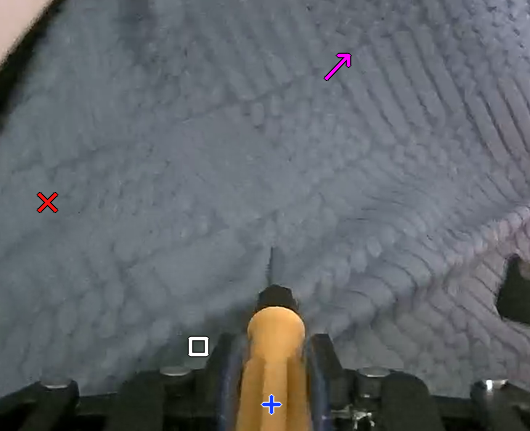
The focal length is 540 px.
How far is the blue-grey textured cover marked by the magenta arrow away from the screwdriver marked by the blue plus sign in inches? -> 8.8 inches
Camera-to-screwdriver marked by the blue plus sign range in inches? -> 5.0 inches
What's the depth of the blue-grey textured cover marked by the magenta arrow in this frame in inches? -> 11.7 inches
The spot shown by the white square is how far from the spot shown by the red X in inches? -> 3.2 inches
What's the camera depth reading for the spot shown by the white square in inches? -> 7.7 inches
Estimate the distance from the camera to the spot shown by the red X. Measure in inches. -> 8.0 inches
